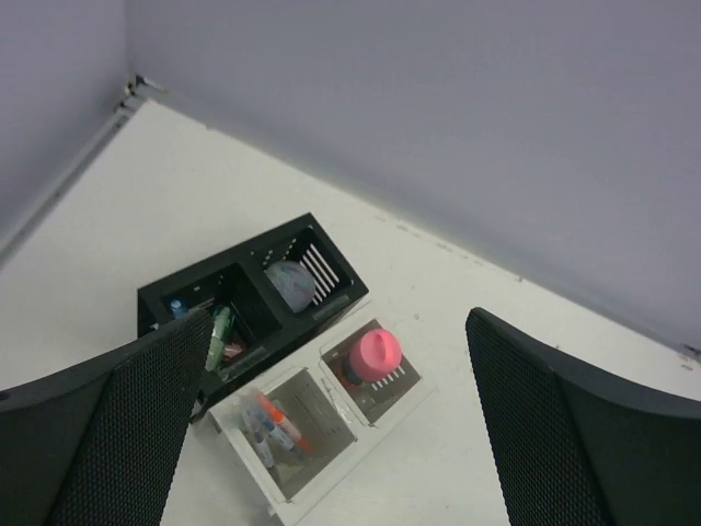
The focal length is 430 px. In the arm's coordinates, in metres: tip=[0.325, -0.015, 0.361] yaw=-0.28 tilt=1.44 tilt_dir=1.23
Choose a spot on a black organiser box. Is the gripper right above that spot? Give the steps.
Black organiser box: at (268, 331)
Where the gripper would land: (228, 451)
Gap right in the image ≈ 0.025 m
Gap up in the image ≈ 0.113 m
Image right, in the arm's axes = (cos(yaw), sin(yaw)) = (cos(-0.28), sin(-0.28)) = (0.961, -0.276)
Image up, in the arm's axes = (-sin(yaw), cos(yaw)) = (0.276, 0.961)
Move = gap right × image right + gap up × image up = 0.025 × (0.961, -0.276) + 0.113 × (0.276, 0.961) = (0.055, 0.102) m
Target = tip + move = (0.325, -0.015) + (0.055, 0.102) = (0.380, 0.087) m
Length of the move = √(0.055² + 0.102²) = 0.116 m
Lined up (within 0.02 m)? 0.116 ≥ 0.02, so no
